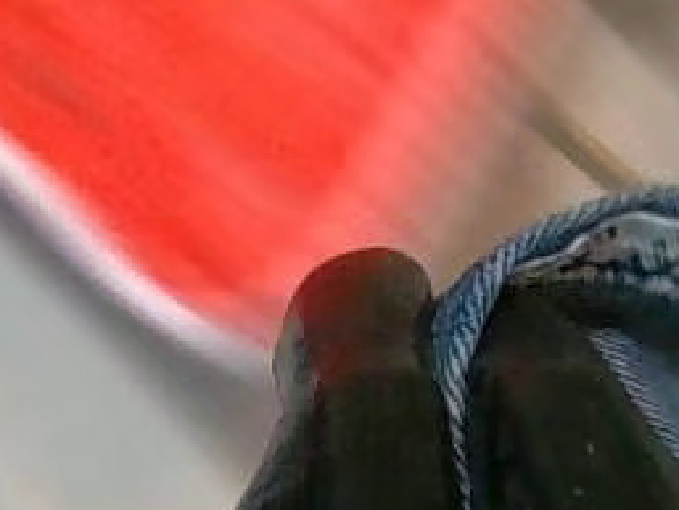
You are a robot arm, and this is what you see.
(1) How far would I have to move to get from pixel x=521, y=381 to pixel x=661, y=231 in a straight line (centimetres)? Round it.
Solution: about 3 cm
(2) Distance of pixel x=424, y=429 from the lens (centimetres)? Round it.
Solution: about 7 cm
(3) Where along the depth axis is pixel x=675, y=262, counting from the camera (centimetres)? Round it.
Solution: about 10 cm
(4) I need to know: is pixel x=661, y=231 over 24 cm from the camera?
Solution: no
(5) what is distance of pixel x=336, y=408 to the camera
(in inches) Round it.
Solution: about 3 in
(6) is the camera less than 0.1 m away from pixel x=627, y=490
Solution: yes
